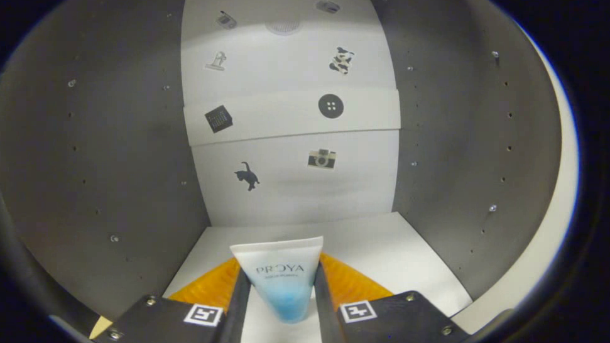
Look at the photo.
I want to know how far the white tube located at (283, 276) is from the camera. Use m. 0.110 m.
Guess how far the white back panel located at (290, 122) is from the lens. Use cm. 29.8 cm.
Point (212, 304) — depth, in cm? 6.9 cm.
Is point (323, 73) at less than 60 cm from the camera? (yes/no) Yes.
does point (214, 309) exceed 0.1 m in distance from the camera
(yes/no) No.
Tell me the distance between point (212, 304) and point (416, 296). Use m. 0.095 m.
